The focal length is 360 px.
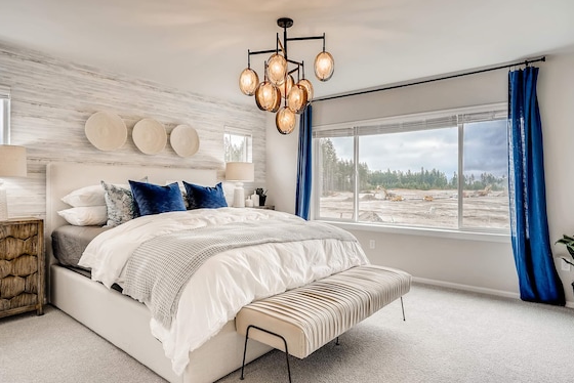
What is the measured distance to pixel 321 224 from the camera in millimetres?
3379

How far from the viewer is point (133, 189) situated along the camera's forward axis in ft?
11.4

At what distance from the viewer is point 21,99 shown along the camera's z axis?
3.45 meters

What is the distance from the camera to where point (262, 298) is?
7.41 feet

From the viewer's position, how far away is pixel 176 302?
205 centimetres

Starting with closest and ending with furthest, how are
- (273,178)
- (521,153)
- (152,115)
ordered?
1. (521,153)
2. (152,115)
3. (273,178)

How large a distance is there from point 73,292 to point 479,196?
4264mm

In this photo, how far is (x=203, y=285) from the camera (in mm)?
2055

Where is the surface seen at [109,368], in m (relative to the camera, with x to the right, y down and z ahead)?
(-1.15, 1.15, 2.35)

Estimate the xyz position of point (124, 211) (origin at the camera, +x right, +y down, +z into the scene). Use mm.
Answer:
(-1523, 188, 3398)

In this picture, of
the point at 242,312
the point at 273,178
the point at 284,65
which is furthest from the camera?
the point at 273,178

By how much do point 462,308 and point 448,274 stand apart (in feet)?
2.62

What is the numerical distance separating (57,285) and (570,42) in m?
5.22

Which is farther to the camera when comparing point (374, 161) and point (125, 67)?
point (374, 161)

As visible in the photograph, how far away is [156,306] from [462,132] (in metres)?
3.77

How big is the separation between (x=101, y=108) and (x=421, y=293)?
4.12 m

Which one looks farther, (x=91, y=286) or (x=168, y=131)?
(x=168, y=131)

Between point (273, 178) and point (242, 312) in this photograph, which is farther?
point (273, 178)

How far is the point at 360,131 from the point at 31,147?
383 centimetres

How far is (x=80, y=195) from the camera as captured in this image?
3.59 meters

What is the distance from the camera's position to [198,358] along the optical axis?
6.67 ft

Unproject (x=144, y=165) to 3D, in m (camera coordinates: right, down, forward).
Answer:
(-1.75, -0.32, 4.45)

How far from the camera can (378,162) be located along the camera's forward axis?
16.2 feet
